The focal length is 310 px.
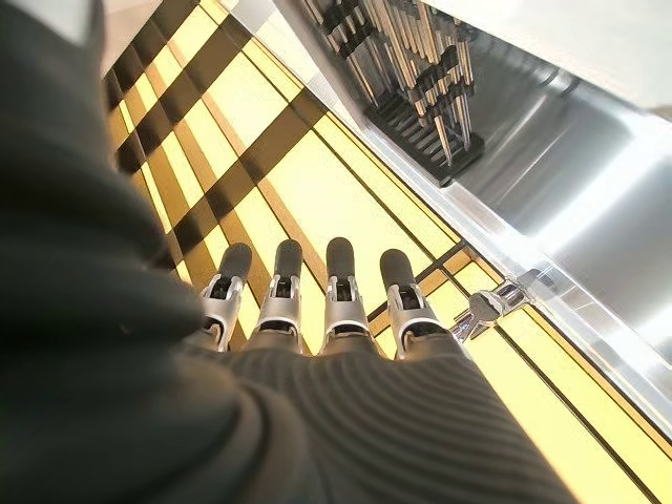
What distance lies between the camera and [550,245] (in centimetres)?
38.7

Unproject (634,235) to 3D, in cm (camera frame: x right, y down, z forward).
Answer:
(36.7, -1.8, 34.1)

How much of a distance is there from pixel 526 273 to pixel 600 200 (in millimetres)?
117

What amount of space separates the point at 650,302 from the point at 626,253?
57 mm

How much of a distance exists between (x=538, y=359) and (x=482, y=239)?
22.9 cm

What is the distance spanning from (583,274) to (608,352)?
89 millimetres

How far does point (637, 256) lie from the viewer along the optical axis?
335 mm

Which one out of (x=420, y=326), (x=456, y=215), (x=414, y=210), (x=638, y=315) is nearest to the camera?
(x=420, y=326)

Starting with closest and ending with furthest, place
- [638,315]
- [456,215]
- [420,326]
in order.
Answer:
1. [420,326]
2. [638,315]
3. [456,215]

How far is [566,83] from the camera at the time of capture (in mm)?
405

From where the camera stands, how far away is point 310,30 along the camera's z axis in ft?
1.334

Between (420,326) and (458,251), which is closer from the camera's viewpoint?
(420,326)

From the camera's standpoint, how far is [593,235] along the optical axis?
1.193ft

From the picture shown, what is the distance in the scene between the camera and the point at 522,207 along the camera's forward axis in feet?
1.357

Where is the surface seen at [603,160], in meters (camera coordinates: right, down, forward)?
(0.360, -0.112, 0.373)

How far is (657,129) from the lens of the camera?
346 mm

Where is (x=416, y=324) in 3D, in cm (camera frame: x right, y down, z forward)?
(3.3, 2.2, 9.3)

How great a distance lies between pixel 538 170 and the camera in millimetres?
411

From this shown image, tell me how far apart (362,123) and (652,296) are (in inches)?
17.76

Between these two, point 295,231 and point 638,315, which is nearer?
point 638,315

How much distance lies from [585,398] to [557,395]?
34 mm

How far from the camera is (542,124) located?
41.7 cm
